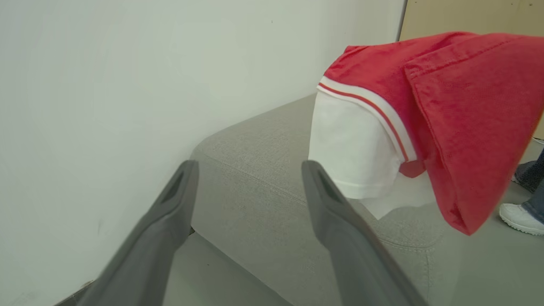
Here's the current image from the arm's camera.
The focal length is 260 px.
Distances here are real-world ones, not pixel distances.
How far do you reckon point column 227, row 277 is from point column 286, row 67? 0.641 m.
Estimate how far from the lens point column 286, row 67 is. 0.851 m.
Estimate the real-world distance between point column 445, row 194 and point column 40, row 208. 0.619 m.
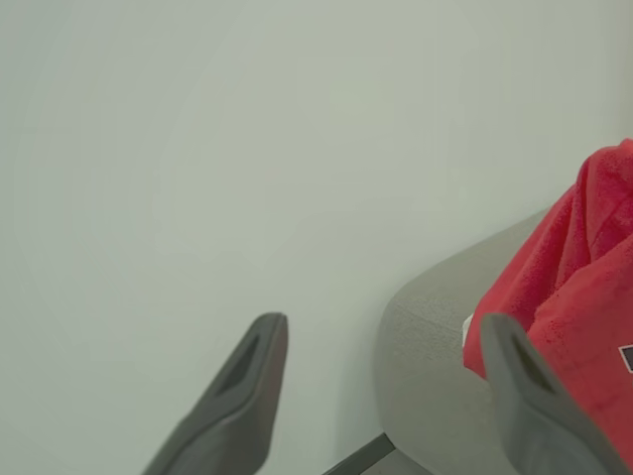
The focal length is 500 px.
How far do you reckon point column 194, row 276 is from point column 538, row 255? 0.410 m.
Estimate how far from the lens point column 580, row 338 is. 0.224 m.
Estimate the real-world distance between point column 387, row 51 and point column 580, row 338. 0.489 m.
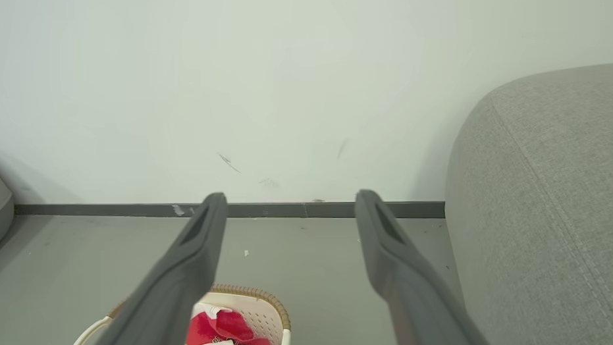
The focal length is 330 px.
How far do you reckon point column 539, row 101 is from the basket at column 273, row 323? 0.419 m.
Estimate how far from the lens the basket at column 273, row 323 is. 0.452 m.
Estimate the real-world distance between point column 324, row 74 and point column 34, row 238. 0.967 m.
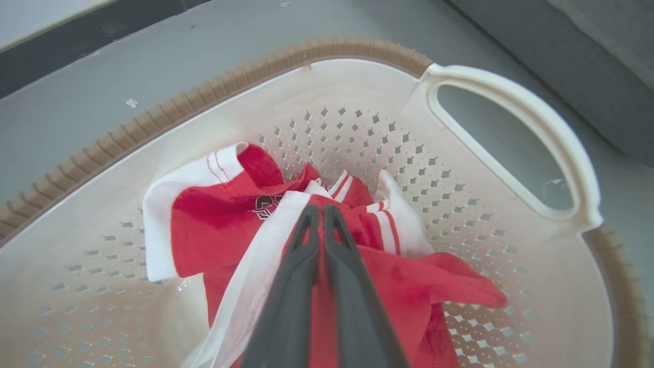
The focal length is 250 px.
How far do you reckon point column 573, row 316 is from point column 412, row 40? 0.390 m.
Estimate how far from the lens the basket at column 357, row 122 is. 0.172 m.
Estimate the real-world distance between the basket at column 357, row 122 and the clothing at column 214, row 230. 0.114 m.
